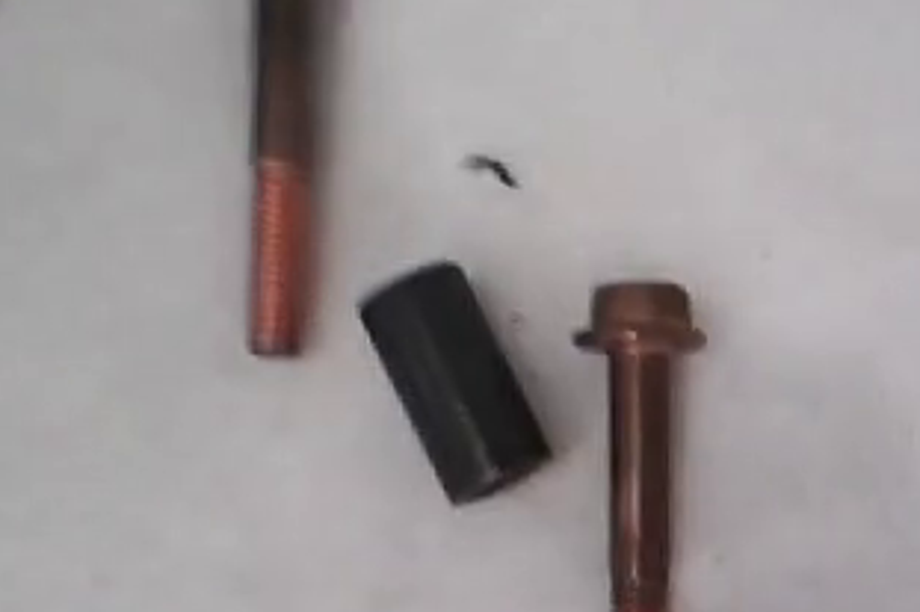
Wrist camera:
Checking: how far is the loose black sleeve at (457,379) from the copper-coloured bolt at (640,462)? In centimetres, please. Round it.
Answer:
roughly 3 centimetres
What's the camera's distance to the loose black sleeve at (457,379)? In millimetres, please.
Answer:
Around 210 millimetres.
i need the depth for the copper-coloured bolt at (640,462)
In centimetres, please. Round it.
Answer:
Roughly 21 centimetres.
